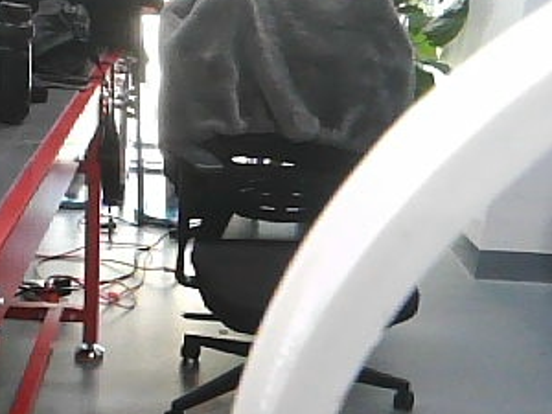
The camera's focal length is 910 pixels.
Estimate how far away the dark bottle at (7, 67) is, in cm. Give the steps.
True span ~ 20.5 cm
Opposite edges: (7, 2), (7, 122)
Apparent span = 122 - 2 = 120 px
Depth = focal length * true span / apparent span = 910 * 20.5 / 120 = 155.5 cm
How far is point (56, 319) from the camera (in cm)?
228.2
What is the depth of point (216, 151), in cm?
217.6
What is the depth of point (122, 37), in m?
2.475
